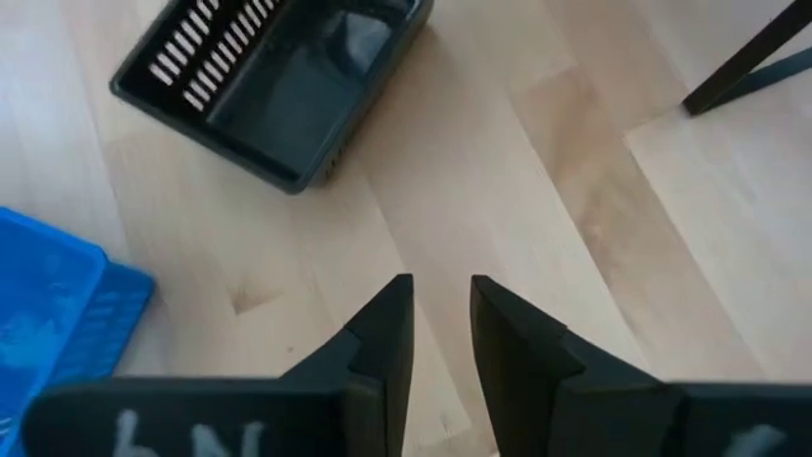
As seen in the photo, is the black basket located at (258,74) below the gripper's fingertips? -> no
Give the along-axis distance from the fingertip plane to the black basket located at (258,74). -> 0.179 meters
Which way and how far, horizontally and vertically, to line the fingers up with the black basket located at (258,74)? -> left 0.103 meters / up 0.057 meters
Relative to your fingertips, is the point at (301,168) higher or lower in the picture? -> higher
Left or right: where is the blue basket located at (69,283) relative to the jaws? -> left
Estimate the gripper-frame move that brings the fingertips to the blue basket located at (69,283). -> left 0.204 meters / down 0.056 meters / forward 0.112 meters
